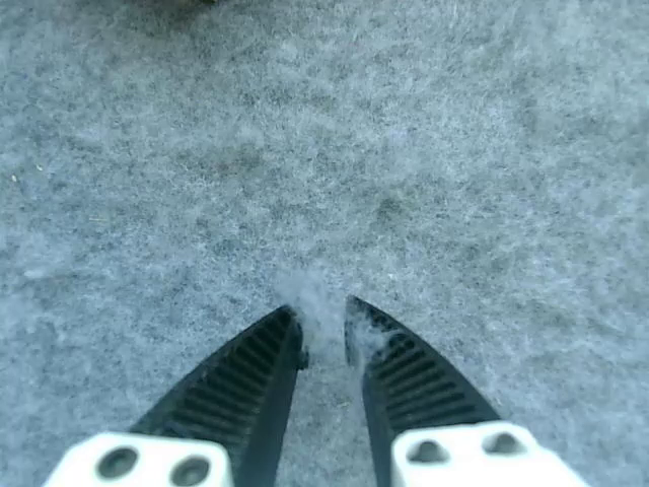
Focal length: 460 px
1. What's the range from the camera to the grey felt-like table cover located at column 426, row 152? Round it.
14 centimeters
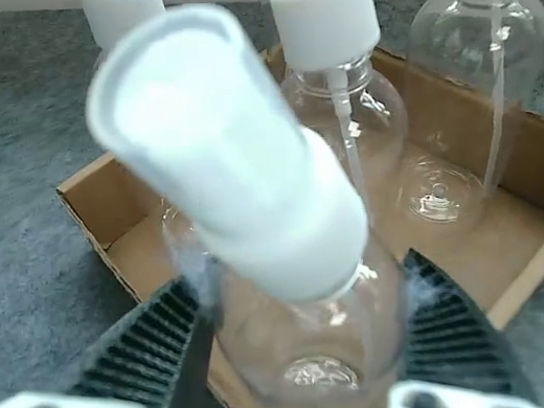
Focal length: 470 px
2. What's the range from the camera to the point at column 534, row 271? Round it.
15 centimeters
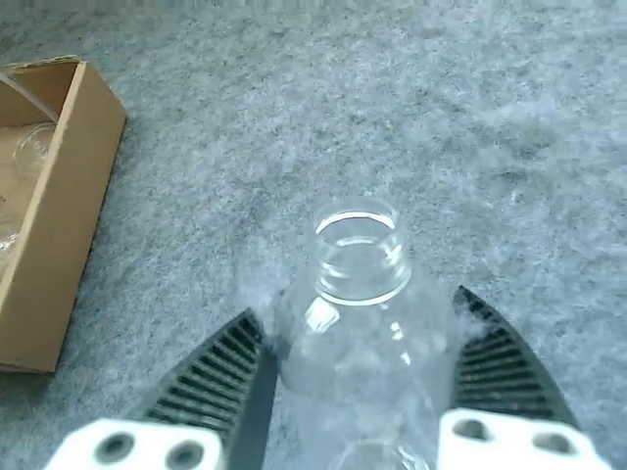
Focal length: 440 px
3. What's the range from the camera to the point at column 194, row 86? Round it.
26 centimeters
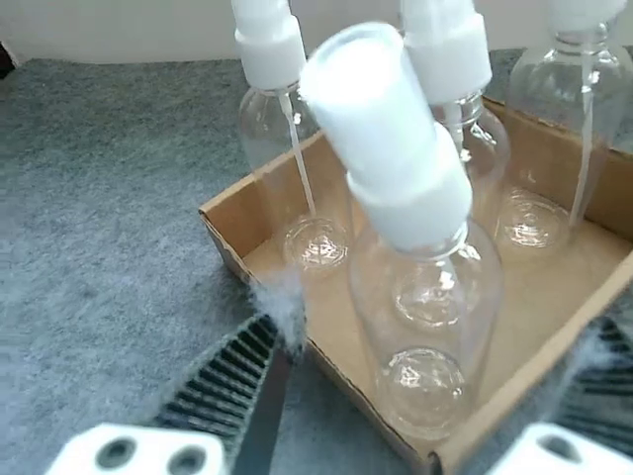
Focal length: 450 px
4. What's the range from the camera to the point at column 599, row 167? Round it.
19 centimeters
